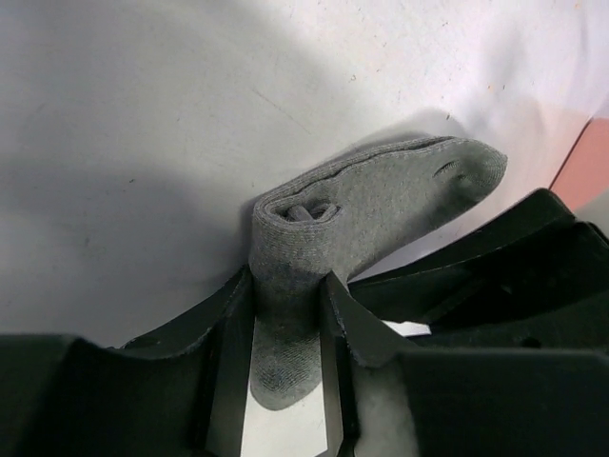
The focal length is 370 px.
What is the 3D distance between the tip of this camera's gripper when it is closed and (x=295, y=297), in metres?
0.015

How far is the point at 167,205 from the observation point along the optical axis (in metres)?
0.116

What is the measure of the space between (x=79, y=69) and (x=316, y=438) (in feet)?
0.999

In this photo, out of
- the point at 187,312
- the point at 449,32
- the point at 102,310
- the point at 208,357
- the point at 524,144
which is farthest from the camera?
the point at 524,144

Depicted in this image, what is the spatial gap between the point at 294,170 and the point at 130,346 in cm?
9.2

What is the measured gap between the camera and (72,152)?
0.091 metres

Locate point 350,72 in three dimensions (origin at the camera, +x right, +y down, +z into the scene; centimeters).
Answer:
(1.8, -6.1, 14.2)

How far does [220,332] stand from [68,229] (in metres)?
0.052

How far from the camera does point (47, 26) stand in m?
0.077

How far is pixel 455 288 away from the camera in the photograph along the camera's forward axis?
7.56 inches

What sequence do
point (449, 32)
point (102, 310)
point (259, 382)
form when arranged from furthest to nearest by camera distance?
point (449, 32), point (259, 382), point (102, 310)

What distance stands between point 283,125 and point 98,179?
0.205 feet

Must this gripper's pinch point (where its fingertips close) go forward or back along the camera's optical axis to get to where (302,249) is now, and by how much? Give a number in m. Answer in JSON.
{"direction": "back", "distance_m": 0.022}

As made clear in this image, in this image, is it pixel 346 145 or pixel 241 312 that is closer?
pixel 241 312

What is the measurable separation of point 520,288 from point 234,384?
15.1 cm

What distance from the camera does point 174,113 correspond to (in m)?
0.104

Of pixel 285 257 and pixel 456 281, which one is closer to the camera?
pixel 285 257

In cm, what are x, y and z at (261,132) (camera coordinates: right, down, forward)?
(-1.4, -3.3, 12.7)

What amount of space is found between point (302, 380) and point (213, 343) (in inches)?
3.44

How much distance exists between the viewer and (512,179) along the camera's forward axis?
33.6 centimetres

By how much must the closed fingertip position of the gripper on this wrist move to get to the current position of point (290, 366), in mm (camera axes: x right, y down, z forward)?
(1, 37, 0)

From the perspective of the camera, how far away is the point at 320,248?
13.0 cm

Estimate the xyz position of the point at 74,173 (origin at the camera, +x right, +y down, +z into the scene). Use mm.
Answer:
(-58, -15, 94)

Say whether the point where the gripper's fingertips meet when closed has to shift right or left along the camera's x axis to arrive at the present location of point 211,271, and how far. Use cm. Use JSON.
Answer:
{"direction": "left", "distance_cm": 2.9}

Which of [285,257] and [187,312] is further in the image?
[285,257]

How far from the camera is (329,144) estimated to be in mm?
152

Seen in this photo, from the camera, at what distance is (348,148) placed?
0.529 ft
